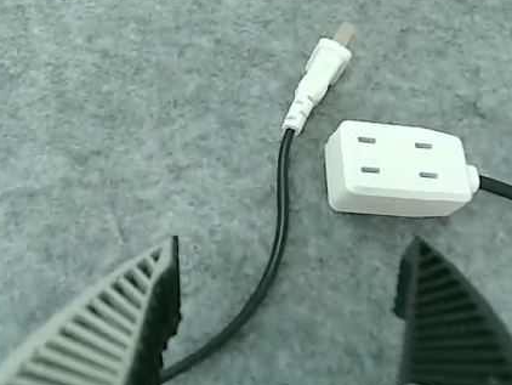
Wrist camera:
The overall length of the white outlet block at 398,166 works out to 2 inches.
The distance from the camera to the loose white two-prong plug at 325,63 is 8 inches.
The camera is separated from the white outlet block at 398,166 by 7 inches.
